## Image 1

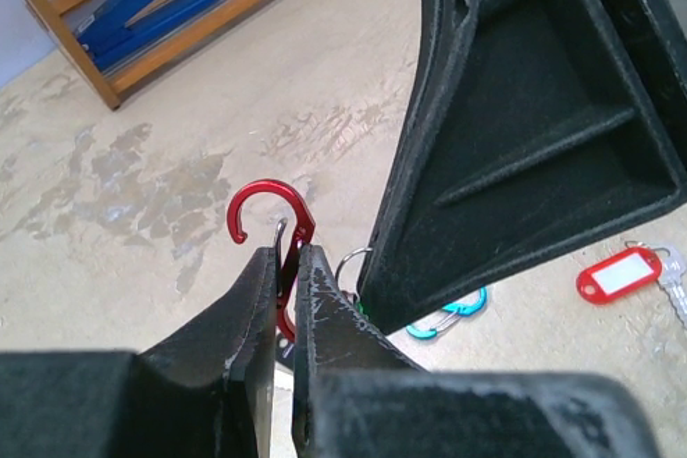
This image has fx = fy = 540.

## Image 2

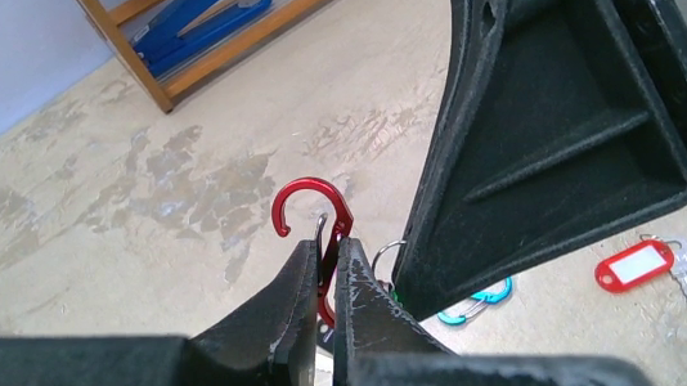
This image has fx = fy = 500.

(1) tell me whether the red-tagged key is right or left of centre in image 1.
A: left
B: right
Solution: B
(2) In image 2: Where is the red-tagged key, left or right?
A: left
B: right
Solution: B
